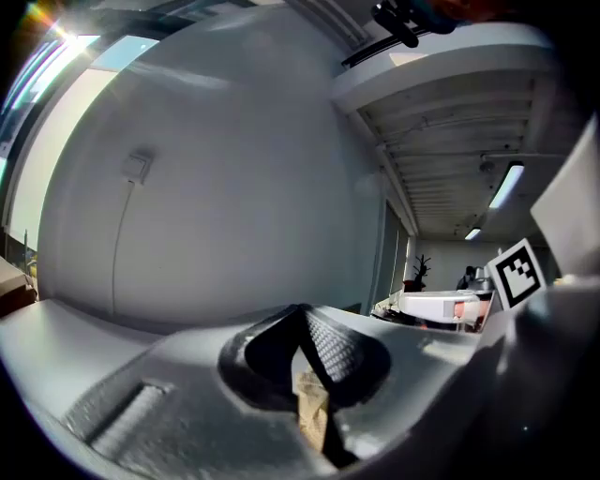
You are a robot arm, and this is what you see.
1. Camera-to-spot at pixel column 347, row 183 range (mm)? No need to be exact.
1025 millimetres or so.
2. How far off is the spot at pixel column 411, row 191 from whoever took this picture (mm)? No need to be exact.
2259 millimetres, roughly.
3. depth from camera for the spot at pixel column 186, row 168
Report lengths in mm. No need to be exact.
Roughly 390 millimetres from the viewpoint.
